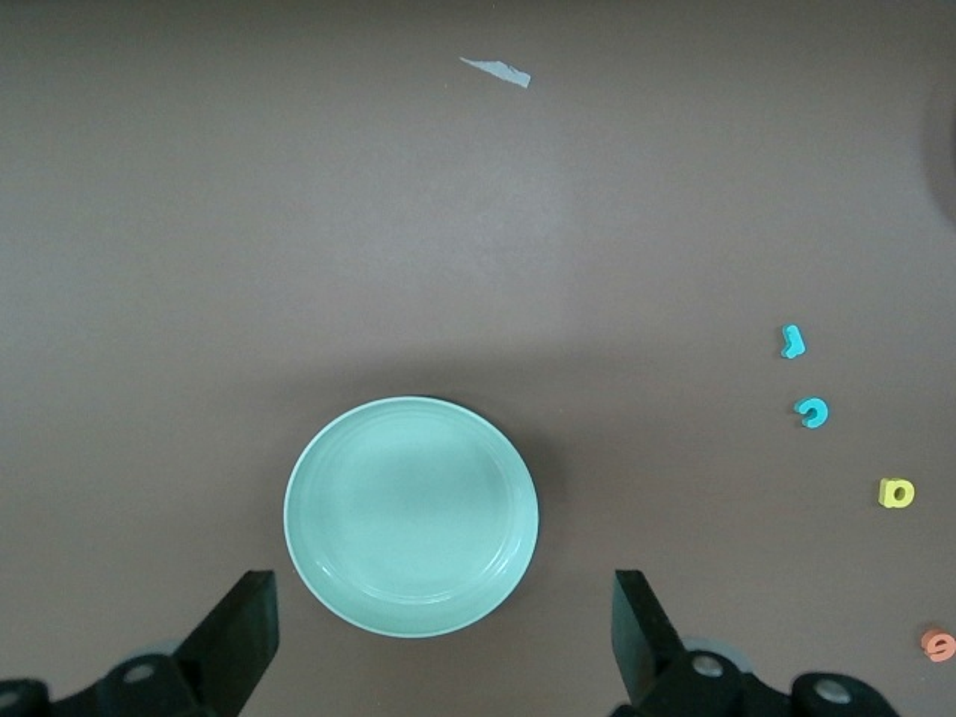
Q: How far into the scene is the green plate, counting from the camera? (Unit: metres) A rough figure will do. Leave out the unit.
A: 0.47
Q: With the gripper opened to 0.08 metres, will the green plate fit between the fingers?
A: no
